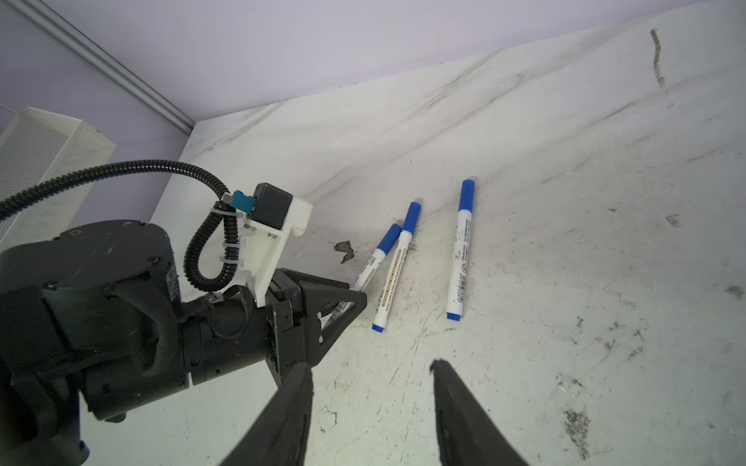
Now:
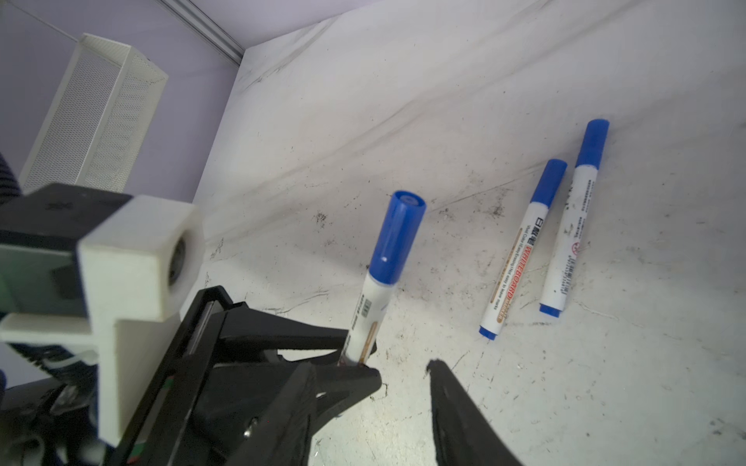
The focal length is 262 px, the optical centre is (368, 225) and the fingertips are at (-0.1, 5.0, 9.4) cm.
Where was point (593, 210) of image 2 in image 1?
[472, 240]
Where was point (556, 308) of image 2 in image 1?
[457, 314]
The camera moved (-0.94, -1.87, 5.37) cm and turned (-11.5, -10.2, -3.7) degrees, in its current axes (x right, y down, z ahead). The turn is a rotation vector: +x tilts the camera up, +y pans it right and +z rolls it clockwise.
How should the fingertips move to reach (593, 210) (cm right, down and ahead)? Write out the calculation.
Match in image 1: (472, 240)
Lens distortion: small
Corrected for the turn = (472, 240) rotated by (11.5, 10.2, 3.7) degrees = (532, 195)
Shift in x = 532 - 593 = -61 px
Pixels from centre = 532 - 368 = 164 px
Depth = (focal length * move right - pixels from centre * move ahead) / shift = (262 * (-0.94) - 164 * 5.37) / (-61) = (-246.28 - 880.68) / (-61) = -1126.96 / (-61) = 18.5 cm
Right of the camera = (x - centre x) * depth / focal length = (593 - 368) * 18.5 / 262 = 15.9 cm
Down from the camera = (y - centre y) * depth / focal length = (210 - 225) * 18.5 / 262 = -1.1 cm
From the fingertips = (right, down, depth) - fingertips = (15.9, -1.1, 18.5) - (-0.1, 5.0, 9.4) = (16.0, -6.1, 9.1) cm
Is that point where the fingertips would close? no
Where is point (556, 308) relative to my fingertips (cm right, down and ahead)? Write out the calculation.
Match in image 1: (457, 314)
Lens distortion: small
Corrected for the turn = (457, 314) rotated by (11.5, 10.2, 3.7) degrees = (502, 270)
Shift in x = 502 - 556 = -54 px
Pixels from centre = 502 - 368 = 134 px
Depth = (focal length * move right - pixels from centre * move ahead) / shift = (262 * (-0.94) - 134 * 5.37) / (-54) = (-246.28 - 719.58) / (-54) = -965.86 / (-54) = 17.9 cm
Right of the camera: about 12.9 cm
Down from the camera: about 5.3 cm
From the fingertips = (right, down, depth) - fingertips = (12.9, 5.3, 17.9) - (-0.1, 5.0, 9.4) = (13.0, 0.3, 8.5) cm
Is that point where the fingertips would close? no
